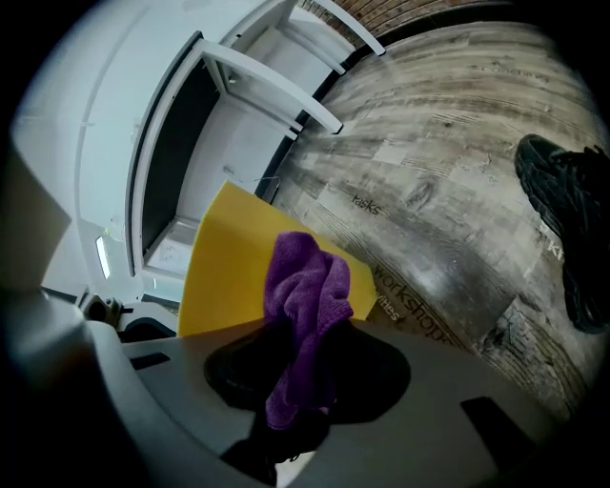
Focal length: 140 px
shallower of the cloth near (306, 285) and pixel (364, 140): The cloth near (306, 285)
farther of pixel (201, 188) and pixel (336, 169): Pixel (201, 188)
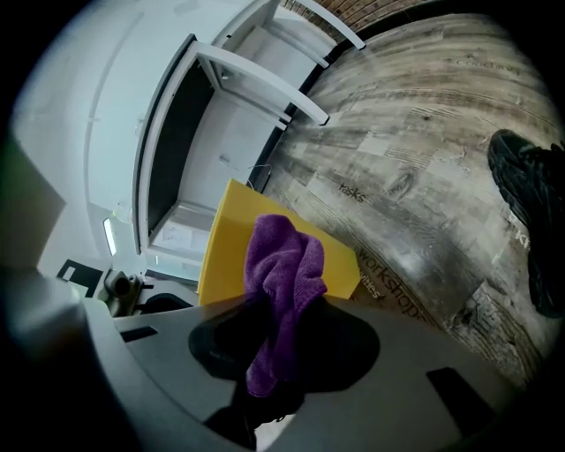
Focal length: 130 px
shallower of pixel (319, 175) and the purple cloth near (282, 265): The purple cloth near (282, 265)
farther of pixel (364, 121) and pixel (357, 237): Pixel (364, 121)
